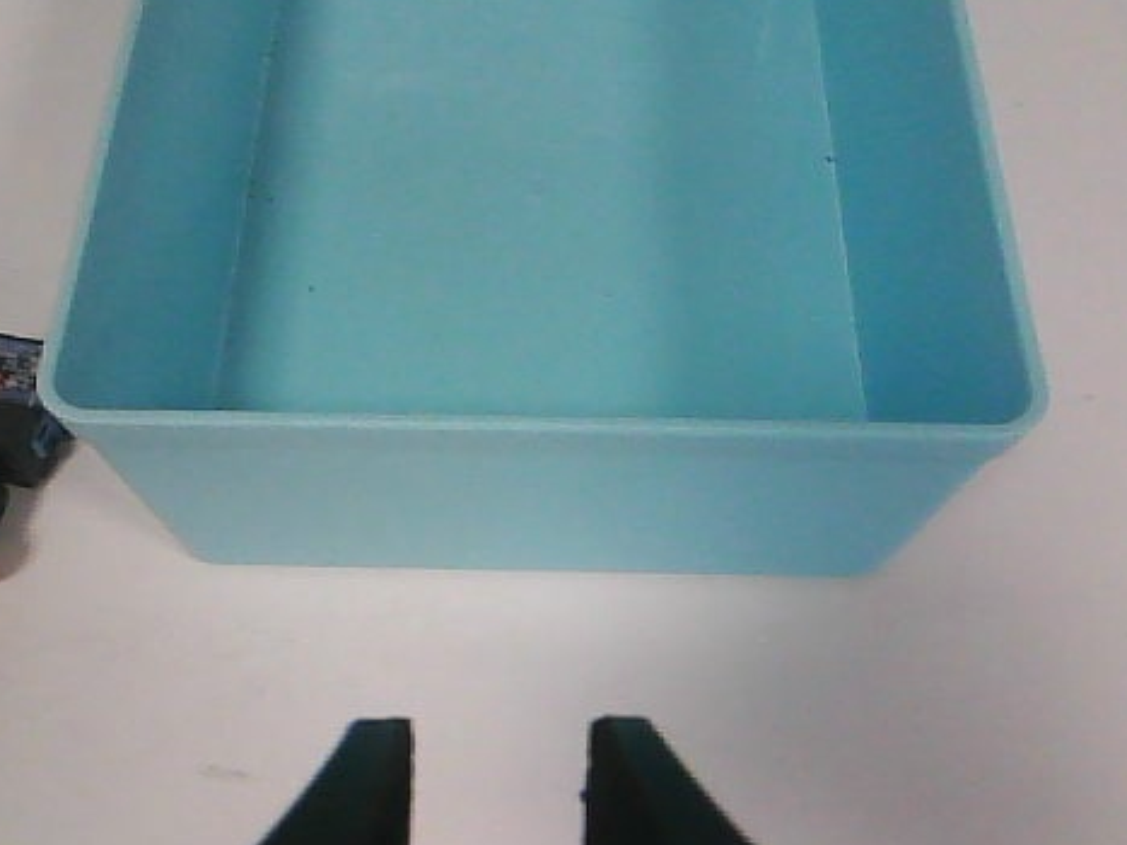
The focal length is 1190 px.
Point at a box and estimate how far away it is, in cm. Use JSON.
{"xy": [479, 266], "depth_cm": 41.2}
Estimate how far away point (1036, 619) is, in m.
0.358
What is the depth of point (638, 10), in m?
0.466
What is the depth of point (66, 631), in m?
0.359
